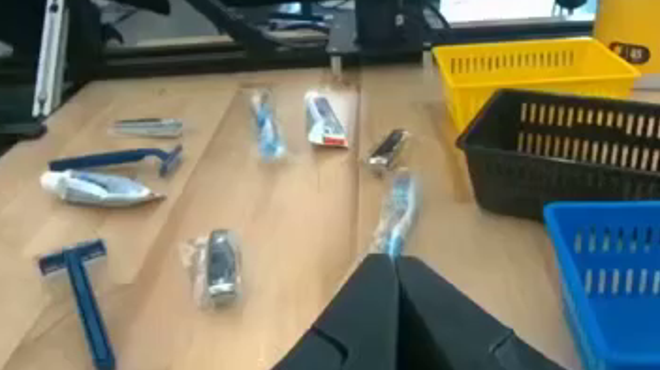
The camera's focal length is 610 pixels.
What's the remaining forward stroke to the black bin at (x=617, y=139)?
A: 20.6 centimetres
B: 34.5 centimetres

B: 34.5 centimetres

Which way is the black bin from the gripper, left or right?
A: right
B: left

A: right

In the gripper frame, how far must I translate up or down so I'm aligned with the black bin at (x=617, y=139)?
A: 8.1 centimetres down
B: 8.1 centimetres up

A: 8.1 centimetres down

